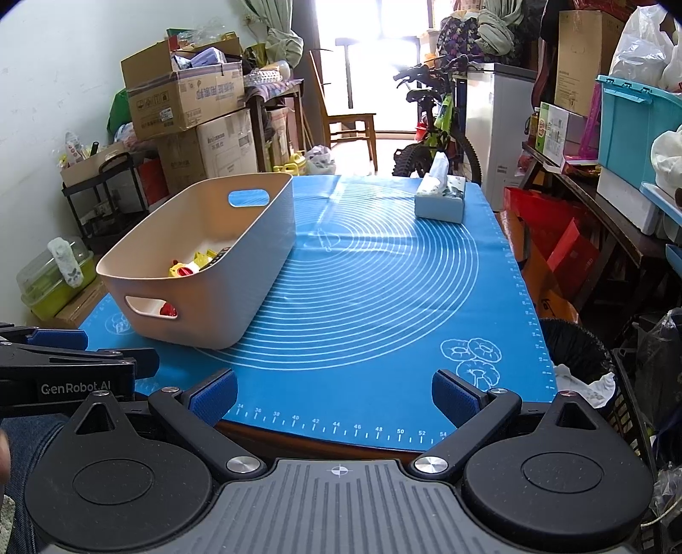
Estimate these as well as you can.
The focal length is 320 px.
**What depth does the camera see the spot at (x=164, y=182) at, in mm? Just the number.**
1183

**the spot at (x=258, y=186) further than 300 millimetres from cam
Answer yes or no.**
Yes.

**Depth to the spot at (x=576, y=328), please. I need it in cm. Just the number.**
56.3

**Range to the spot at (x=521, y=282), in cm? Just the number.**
41.4

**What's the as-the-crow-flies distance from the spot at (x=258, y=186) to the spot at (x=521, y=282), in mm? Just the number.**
446

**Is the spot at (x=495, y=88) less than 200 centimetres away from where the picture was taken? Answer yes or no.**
Yes.

